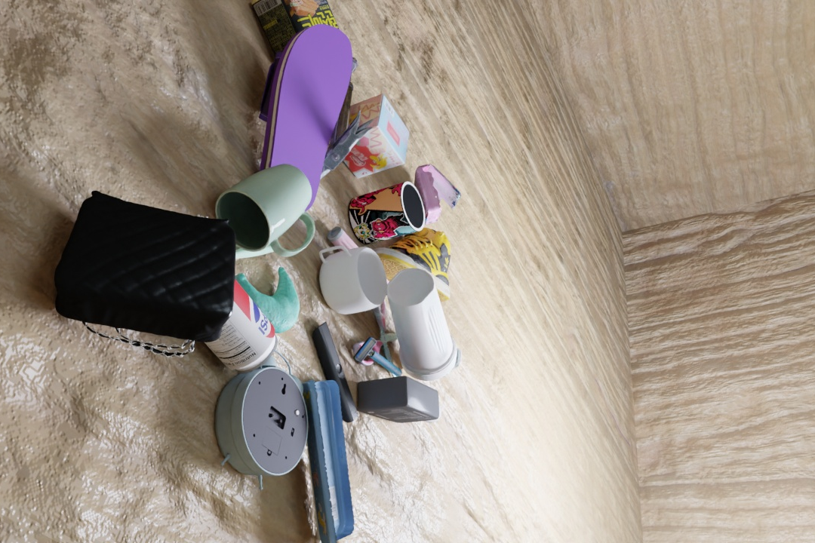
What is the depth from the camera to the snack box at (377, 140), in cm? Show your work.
Opposite edges: (377, 95), (376, 173)
True size across the view ≈ 12.7 cm
Size in pixels = √((377 - 376)² + (173 - 95)²) = 78 px
Focal length ≈ 690 px
Distance from the camera = focal length × true size / size in pixels = 690 × 12.7 / 78 = 112.3 cm
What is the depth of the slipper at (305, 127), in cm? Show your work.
Opposite edges: (325, 24), (308, 207)
True size across the view ≈ 25.7 cm
Size in pixels = √((325 - 308)² + (207 - 24)²) = 184 px
Distance from the camera = focal length × true size / size in pixels = 690 × 25.7 / 184 = 96.4 cm
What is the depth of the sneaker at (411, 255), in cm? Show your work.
Opposite edges: (375, 250), (450, 250)
True size across the view ≈ 13.0 cm
Size in pixels = 450 - 375 = 75 px
Distance from the camera = focal length × true size / size in pixels = 690 × 13.0 / 75 = 119.6 cm
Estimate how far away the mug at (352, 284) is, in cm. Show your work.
Opposite edges: (318, 280), (387, 280)
True size across the view ≈ 10.1 cm
Size in pixels = 387 - 318 = 69 px
Distance from the camera = focal length × true size / size in pixels = 690 × 10.1 / 69 = 101.0 cm
